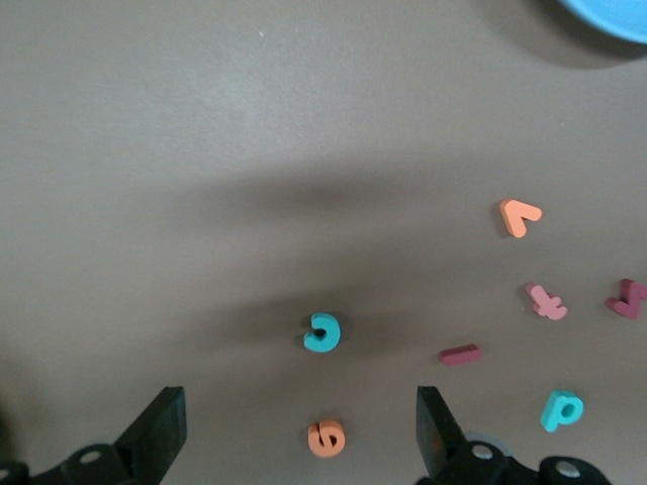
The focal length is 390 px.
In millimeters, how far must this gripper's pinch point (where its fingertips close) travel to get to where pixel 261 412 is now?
122

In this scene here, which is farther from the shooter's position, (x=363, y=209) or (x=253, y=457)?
(x=253, y=457)

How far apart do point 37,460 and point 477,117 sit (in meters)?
0.361

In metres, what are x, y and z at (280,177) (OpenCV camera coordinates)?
(-0.027, -0.041, 0.232)

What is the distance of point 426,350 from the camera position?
270 mm

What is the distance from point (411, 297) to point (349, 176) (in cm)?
9.0

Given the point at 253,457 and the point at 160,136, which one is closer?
the point at 160,136

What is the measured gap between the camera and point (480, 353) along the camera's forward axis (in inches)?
10.58

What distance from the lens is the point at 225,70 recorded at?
0.705 feet

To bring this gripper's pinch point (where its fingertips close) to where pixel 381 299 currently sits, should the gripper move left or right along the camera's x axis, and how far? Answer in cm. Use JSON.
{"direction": "right", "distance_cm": 4.6}

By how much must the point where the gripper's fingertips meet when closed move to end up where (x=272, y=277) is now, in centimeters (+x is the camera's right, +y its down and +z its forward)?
(-2.4, -4.3, 8.2)

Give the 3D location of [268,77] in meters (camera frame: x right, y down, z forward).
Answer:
(-0.033, -0.095, 0.218)

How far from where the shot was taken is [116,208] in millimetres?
227

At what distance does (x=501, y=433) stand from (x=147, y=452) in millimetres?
269

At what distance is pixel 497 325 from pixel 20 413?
1.058 ft

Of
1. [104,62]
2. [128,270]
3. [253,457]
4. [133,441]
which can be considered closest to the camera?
[133,441]

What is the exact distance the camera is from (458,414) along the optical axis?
286mm

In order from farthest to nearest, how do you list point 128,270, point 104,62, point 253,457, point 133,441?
point 253,457 → point 128,270 → point 104,62 → point 133,441

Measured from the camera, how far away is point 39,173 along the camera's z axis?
0.716ft

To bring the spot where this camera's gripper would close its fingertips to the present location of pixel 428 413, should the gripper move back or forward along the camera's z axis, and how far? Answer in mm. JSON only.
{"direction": "back", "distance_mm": 34}

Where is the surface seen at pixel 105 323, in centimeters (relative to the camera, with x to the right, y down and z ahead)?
(-13.8, 4.8, 24.3)

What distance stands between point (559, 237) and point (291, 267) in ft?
0.587

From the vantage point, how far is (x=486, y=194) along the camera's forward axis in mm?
247

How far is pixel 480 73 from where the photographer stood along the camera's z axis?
22.9 cm

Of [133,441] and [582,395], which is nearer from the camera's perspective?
[133,441]

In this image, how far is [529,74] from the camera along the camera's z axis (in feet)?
0.759

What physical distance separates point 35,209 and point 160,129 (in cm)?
8.6
